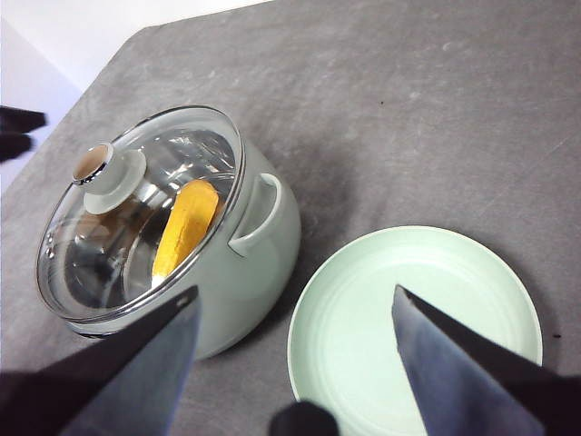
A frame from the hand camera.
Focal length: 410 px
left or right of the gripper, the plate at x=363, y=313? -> right
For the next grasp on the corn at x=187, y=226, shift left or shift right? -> left
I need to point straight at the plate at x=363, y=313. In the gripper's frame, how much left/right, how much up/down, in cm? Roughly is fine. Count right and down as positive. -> 6, 15
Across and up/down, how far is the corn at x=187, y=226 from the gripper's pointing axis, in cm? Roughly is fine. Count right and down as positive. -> -12, 9
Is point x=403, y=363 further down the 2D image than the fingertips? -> yes
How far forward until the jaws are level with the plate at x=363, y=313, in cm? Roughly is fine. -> 20
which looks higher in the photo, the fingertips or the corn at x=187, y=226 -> the corn at x=187, y=226
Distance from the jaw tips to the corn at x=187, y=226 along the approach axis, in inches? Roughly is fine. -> 11
